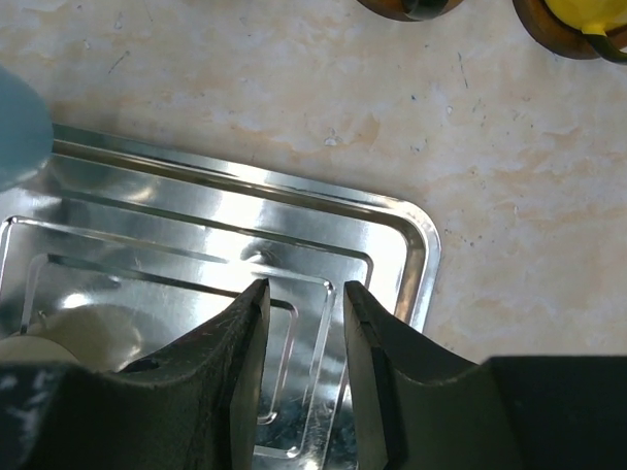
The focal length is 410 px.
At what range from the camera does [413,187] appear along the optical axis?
0.28 metres

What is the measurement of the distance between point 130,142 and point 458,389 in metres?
0.26

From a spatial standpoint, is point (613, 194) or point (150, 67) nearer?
point (150, 67)

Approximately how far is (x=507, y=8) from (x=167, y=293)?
299 mm

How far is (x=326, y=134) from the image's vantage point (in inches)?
10.59

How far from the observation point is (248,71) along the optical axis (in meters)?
0.26

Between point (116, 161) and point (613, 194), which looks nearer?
point (116, 161)

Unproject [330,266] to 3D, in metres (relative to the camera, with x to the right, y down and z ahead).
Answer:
(0.012, 0.021, 0.274)

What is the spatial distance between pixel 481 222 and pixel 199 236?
0.632ft

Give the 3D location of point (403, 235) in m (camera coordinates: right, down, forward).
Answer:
(0.061, 0.000, 0.274)

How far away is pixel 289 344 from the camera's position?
276 millimetres

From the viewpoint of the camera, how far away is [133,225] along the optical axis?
0.27 meters

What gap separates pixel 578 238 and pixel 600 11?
145 mm

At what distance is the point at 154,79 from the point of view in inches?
10.24

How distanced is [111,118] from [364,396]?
0.24 metres

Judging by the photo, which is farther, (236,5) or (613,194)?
(613,194)

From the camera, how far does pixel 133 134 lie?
26.2 cm

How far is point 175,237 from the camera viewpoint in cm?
26.7

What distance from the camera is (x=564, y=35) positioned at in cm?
26.3

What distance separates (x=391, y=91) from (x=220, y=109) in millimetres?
114

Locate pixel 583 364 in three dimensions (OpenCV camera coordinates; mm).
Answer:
(24, 11, 35)
